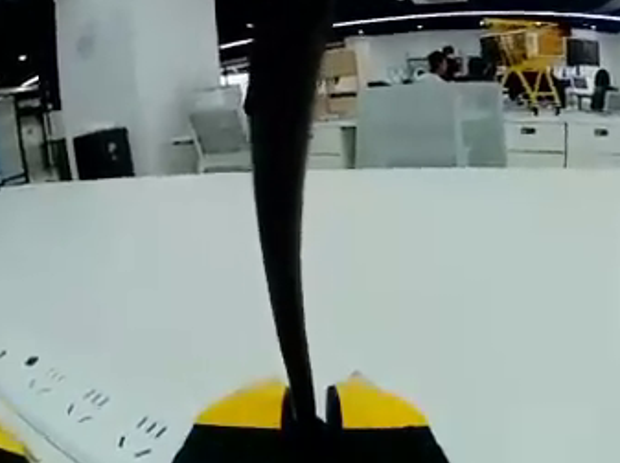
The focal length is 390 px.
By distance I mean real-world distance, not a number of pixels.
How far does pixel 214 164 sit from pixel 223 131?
0.24 metres

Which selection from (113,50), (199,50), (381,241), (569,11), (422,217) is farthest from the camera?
(569,11)

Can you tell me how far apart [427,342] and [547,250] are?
0.542 feet

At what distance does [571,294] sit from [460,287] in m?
0.08

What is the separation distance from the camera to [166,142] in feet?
8.80

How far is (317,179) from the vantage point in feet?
2.13

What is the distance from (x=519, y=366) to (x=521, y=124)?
1871 millimetres

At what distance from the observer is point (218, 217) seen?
489 millimetres

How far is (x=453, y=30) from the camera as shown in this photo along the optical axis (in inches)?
194.12

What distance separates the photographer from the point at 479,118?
100.8cm

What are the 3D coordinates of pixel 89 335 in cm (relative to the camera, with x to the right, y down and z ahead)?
(-15.4, 7.6, 23.4)

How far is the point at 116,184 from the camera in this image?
84.1cm

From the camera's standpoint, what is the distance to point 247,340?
0.23 metres

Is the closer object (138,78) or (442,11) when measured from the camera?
(138,78)

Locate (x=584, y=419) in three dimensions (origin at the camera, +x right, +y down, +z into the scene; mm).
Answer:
(120, 87, 125)

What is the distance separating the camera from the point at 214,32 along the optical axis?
3.05 metres

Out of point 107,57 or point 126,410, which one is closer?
point 126,410

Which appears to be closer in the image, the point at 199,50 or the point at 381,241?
the point at 381,241

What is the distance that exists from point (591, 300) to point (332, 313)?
0.18 m

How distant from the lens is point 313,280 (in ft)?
0.97

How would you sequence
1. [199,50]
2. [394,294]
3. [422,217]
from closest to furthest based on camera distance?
[394,294] → [422,217] → [199,50]

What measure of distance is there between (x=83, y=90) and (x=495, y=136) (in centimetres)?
296.8

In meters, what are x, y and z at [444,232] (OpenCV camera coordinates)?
(0.129, 0.002, 0.359)
